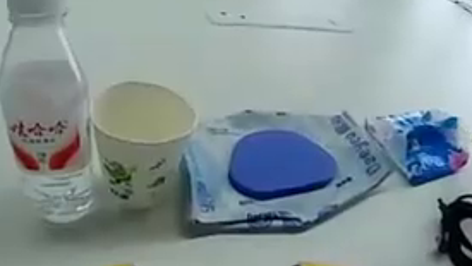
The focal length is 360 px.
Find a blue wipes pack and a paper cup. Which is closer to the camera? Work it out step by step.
Blue wipes pack: pixel (268, 172), depth ≈ 31.6 cm
Paper cup: pixel (143, 120), depth ≈ 25.4 cm
Compare the depths: 25.4 < 31.6
Answer: paper cup
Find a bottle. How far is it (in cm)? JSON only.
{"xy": [40, 83], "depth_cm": 17.6}
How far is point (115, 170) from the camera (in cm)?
24.4
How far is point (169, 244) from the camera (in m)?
0.255
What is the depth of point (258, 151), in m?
0.334
